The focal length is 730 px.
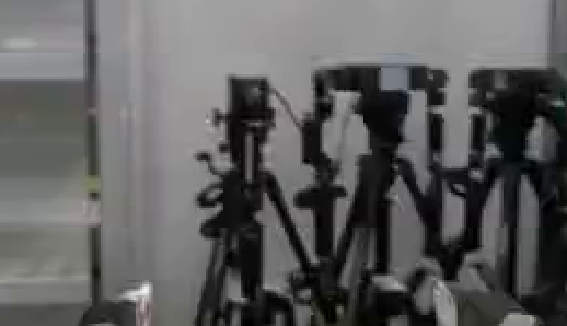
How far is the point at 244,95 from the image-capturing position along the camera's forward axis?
1214 millimetres

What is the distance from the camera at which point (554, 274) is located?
134.4 centimetres

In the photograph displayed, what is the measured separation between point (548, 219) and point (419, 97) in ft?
1.60

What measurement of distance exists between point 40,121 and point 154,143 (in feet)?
0.99

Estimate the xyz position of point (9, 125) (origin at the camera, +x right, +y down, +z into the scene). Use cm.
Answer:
(-57.3, -7.8, 151.9)

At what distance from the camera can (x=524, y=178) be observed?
4.697 ft

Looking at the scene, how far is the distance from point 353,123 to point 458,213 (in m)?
0.33

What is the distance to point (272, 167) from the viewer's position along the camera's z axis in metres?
1.78

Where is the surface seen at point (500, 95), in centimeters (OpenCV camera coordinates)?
(42.1, -13.2, 140.2)

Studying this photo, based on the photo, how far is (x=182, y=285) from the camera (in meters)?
1.78

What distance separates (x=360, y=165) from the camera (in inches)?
55.22

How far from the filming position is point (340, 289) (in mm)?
1368

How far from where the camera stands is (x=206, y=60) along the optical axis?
5.768ft

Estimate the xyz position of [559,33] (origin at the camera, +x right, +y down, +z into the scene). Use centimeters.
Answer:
(71.2, -33.2, 185.7)

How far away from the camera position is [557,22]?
1855 millimetres

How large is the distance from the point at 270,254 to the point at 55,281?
1.923ft

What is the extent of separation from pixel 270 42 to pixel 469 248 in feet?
2.23

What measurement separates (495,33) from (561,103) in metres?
0.64
